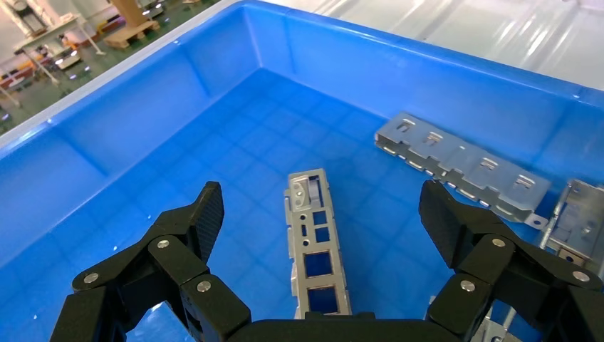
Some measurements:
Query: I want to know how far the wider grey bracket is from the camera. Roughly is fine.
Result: 21 centimeters
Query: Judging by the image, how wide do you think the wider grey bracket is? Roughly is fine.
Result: 4 centimeters
